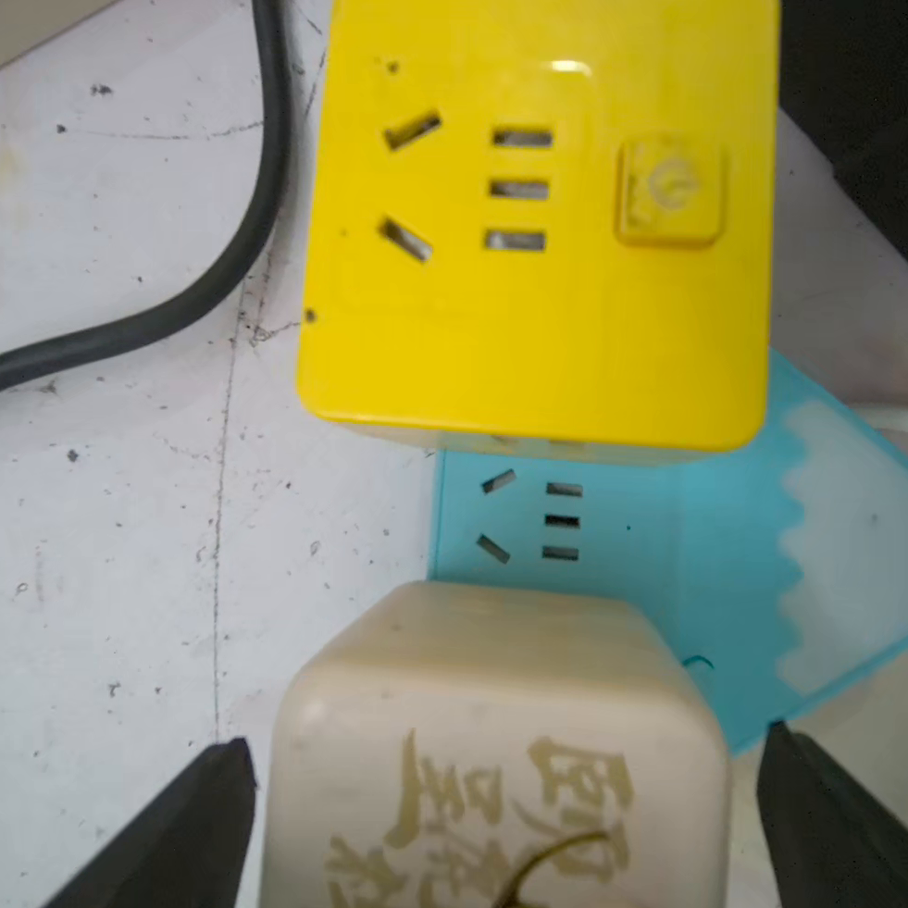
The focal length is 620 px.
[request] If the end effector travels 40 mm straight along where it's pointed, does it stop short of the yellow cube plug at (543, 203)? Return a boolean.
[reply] false
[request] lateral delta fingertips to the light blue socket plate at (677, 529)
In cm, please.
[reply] 3.6 cm right
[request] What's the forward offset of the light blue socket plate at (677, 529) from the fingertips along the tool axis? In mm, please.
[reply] 44 mm
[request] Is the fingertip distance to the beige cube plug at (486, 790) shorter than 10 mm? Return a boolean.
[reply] false
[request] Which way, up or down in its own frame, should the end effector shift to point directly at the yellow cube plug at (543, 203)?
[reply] up
